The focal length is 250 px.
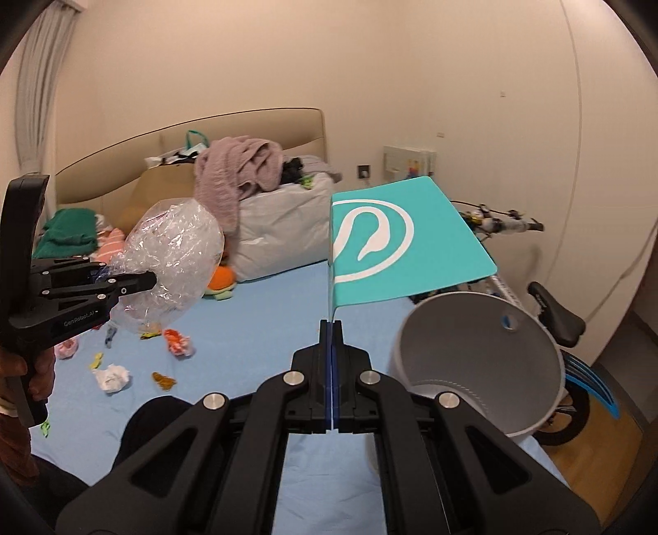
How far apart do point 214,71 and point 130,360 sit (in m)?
1.343

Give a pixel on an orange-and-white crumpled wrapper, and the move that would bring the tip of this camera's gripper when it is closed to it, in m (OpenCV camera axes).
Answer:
[177,342], offset (-0.385, 0.159, 0.410)

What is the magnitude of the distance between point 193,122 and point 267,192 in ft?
2.274

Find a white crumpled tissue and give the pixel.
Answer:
[111, 377]

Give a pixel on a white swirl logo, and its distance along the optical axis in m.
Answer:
(403, 247), 0.103 m

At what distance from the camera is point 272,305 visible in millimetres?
745

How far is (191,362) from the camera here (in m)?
0.539

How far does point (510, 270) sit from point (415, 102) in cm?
107.3

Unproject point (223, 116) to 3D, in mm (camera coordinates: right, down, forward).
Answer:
(-531, -751, 1043)

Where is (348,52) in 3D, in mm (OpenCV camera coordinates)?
(112, -1230, 1079)

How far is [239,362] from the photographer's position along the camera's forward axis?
1.825 ft

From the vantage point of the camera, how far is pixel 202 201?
0.744 meters

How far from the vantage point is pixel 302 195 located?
2.802 ft

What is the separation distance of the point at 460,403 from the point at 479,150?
1.232 meters

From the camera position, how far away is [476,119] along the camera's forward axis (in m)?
0.884

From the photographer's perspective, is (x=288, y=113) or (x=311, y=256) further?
(x=288, y=113)

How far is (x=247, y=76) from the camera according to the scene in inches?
39.64

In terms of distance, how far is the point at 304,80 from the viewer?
1110mm

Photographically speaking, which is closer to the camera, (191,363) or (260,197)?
(191,363)
